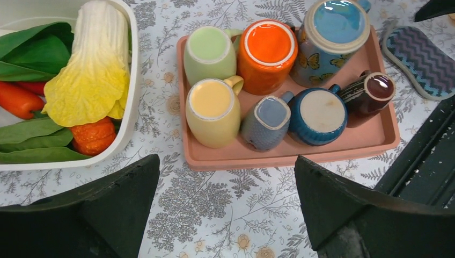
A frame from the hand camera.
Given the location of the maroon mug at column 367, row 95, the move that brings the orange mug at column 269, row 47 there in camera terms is 12.5 cm to the right, 7.0 cm down and 2.0 cm back.
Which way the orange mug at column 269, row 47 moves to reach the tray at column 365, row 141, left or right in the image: right.
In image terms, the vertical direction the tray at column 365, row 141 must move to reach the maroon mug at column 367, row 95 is up.
